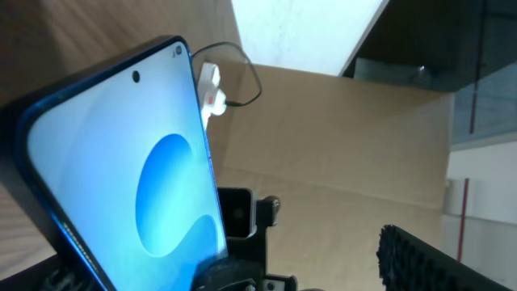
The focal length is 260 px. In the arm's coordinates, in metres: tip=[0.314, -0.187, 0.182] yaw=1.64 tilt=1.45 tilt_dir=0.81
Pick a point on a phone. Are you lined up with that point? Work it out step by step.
Phone: at (114, 162)
Spot straight below the gripper: (175, 222)
Offset right in the image ~ 0.013 m (as if seen from straight overhead; perspective puts the point's pixel left of the landing spot)
Offset up in the image ~ 0.038 m
Image right, in the arm's axes = (cos(yaw), sin(yaw)) = (cos(1.64), sin(1.64)) = (-0.069, 0.998)
Image up, in the arm's axes = (-sin(yaw), cos(yaw)) = (-0.998, -0.069)
Move = offset right * image right + offset up * image up = 0.013 * (-0.069, 0.998) + 0.038 * (-0.998, -0.069) = (-0.039, 0.010) m
Target = tip + move = (0.314, -0.187) + (-0.039, 0.010) = (0.275, -0.177) m
Length of the move = sqrt((-0.039)**2 + 0.010**2) = 0.040 m
Lined up (within 0.02 m)? 0.040 >= 0.02, so no
